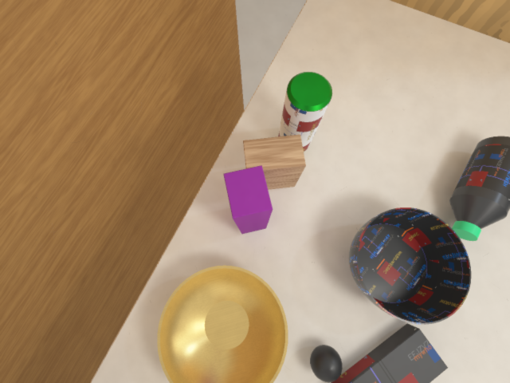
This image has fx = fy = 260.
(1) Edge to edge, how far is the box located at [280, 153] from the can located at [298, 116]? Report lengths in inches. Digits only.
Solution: 0.4
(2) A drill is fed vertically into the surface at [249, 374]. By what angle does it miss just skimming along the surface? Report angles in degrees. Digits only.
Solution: 48
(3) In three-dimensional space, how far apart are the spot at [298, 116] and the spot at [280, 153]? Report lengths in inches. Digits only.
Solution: 1.9
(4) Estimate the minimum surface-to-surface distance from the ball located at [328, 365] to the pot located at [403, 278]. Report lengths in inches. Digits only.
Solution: 3.0
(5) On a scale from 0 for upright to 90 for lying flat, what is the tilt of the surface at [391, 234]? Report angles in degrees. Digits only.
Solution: 90
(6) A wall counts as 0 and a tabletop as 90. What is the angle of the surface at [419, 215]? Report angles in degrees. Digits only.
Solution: 5
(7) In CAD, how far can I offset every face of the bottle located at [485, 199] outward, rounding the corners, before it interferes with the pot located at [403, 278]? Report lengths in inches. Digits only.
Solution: 1.1
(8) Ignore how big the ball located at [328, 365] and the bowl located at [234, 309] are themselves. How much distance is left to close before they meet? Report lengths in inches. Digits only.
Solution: 1.6
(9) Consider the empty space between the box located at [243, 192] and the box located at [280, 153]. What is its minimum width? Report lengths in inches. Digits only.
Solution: 0.7
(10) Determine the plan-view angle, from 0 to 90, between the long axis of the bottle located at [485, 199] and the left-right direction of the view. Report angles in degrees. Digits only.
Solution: 56
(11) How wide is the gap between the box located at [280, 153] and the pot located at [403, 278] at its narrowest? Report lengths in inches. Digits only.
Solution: 4.1
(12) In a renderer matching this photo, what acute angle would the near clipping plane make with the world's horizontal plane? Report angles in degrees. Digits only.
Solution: 15
